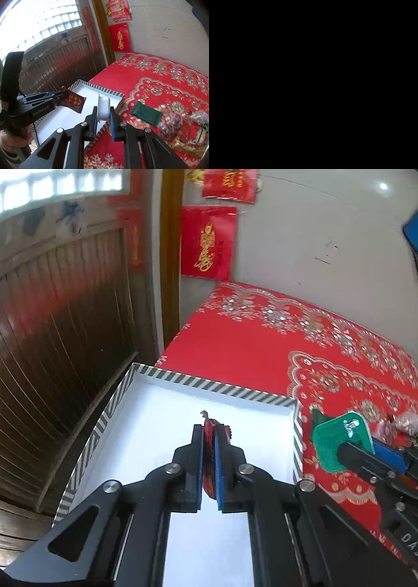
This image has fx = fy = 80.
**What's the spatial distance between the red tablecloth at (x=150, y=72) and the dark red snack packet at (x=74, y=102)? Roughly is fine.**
Around 35 cm, point to point.

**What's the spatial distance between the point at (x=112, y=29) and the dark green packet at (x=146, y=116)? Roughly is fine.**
Around 68 cm, point to point.

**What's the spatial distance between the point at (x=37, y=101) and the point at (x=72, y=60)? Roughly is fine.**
Around 47 cm, point to point.

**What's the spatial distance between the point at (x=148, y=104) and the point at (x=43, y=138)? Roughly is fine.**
Around 39 cm, point to point.

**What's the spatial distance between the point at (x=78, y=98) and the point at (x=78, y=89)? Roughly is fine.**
Around 16 cm, point to point.

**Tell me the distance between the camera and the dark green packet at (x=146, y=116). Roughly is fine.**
That's 19 cm.

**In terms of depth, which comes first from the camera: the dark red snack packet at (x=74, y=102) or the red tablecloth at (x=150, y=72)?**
The nearer one is the dark red snack packet.

